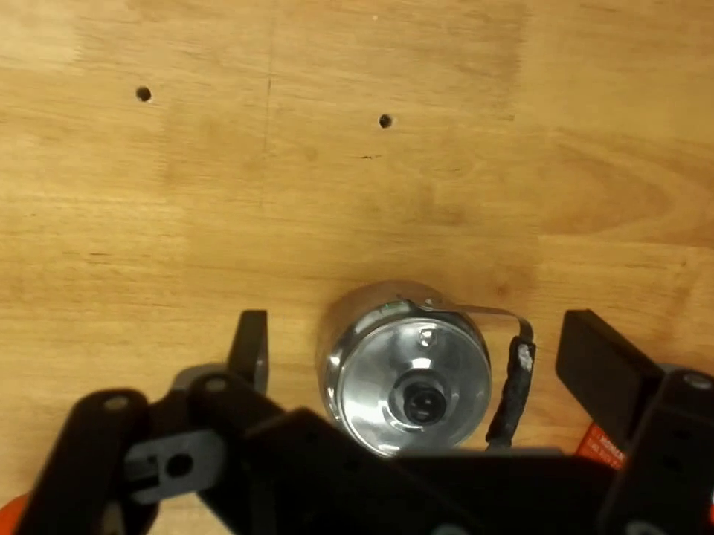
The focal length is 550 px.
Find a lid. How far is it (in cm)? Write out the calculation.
Location: (412, 394)
Edge pixels: (337, 389), (489, 373)
Size in the image = sqrt((489 - 337)^2 + (389 - 373)^2) = 153 px
Physical size ≈ 9.5 cm
Distance from the camera = focal length * physical size / size in the image = 550 * 9.5 / 153 = 34.2 cm
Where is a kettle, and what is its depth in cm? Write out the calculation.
Location: (402, 357)
Edge pixels: (317, 368), (532, 368)
Size in the image = 532 - 317 = 215 px
Physical size ≈ 13.5 cm
Distance from the camera = focal length * physical size / size in the image = 550 * 13.5 / 215 = 34.5 cm
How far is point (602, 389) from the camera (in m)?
0.139
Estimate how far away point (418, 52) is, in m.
0.354
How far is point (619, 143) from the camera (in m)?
0.379
